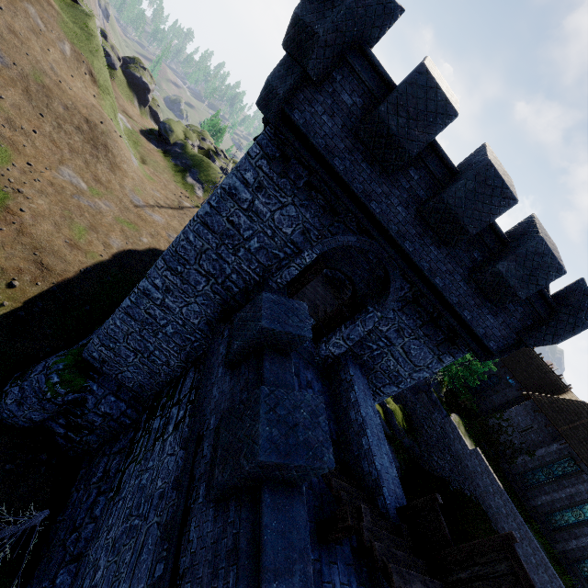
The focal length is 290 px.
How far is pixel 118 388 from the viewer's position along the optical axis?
12.8 m

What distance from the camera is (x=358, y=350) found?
1069 centimetres

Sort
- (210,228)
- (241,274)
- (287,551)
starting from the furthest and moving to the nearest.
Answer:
1. (241,274)
2. (210,228)
3. (287,551)

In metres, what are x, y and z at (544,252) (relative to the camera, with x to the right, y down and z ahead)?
(6.41, -1.07, 7.52)

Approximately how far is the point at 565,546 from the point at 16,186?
1843 inches

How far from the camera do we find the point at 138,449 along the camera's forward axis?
35.7ft

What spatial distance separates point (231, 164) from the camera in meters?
55.3

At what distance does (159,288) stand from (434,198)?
9.11 metres

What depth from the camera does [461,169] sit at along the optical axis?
7441 mm

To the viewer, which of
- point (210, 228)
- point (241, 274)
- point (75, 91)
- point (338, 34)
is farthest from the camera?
point (75, 91)

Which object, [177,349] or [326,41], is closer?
[326,41]

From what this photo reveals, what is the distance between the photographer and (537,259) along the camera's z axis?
300 inches

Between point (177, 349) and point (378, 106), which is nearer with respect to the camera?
point (378, 106)

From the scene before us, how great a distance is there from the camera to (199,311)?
10.7m

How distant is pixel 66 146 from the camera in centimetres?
2228

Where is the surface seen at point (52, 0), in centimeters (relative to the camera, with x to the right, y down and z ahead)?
(-2299, -2799, 2803)

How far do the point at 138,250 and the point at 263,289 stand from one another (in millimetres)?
16703

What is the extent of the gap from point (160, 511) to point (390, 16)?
12.9 m

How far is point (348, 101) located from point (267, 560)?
895 cm

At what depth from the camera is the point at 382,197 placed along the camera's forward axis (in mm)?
7840

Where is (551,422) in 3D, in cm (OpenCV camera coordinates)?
(2304, 1146, 2628)

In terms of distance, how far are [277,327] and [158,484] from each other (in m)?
5.95
